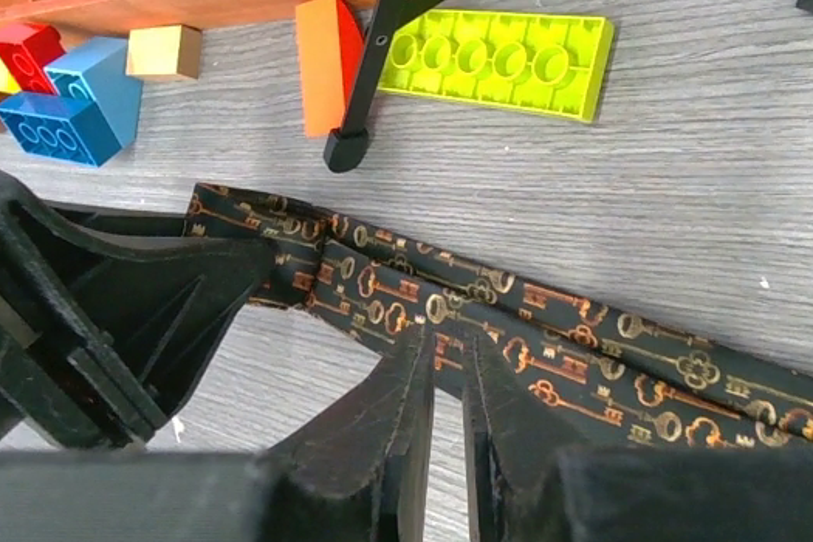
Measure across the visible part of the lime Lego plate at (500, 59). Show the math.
Real size ≈ 3.2 cm
Edges: (489, 104), (503, 12)
Size in pixels = sqrt((503 - 489)^2 + (104 - 12)^2) = 93 px
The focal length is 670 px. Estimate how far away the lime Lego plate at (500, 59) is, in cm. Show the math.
Distance from the camera = focal length * real size / size in pixels = 670 * 3.2 / 93 = 23.1 cm
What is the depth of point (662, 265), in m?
0.21
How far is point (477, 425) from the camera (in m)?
0.09
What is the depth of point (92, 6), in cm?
32.7
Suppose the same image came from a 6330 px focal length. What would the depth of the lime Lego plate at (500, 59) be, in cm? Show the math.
Distance from the camera = focal length * real size / size in pixels = 6330 * 3.2 / 93 = 217.8 cm
